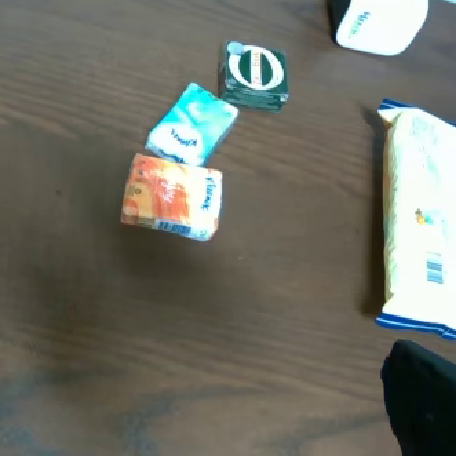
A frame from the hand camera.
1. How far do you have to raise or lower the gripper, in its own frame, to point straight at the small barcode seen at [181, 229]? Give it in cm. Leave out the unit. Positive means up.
-9.4
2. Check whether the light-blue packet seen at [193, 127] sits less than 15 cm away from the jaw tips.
Nope
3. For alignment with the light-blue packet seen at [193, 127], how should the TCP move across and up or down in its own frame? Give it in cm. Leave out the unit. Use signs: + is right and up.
(2.4, -3.2)
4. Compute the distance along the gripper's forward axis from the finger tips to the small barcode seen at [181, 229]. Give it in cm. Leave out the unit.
23.3
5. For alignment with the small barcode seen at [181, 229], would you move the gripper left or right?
right
